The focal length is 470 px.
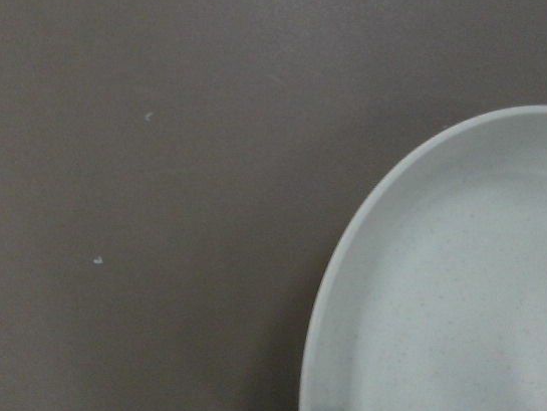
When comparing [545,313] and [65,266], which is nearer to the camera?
[65,266]

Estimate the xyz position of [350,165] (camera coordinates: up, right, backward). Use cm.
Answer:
(1.5, 2.8, -17.1)

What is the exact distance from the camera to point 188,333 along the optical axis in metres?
0.151

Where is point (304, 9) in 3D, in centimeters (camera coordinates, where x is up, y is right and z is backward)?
(7.3, 1.2, -17.4)

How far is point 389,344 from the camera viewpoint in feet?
0.526

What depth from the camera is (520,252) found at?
173 mm

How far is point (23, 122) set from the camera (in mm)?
147

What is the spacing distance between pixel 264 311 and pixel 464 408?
0.079m

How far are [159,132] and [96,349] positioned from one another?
0.071 meters

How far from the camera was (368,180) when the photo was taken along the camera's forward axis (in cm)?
17.2

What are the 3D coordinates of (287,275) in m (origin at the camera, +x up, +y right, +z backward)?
(-0.024, 0.005, -0.160)

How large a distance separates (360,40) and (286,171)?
0.060 metres

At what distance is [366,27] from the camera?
0.179 meters

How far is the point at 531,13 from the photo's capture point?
0.653 feet

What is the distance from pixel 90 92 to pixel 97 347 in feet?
0.263

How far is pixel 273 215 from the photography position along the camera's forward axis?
0.531 feet

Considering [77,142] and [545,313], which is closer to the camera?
[77,142]

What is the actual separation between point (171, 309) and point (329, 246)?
0.189 ft

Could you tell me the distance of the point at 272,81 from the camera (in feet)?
0.549

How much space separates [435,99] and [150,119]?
10.9cm
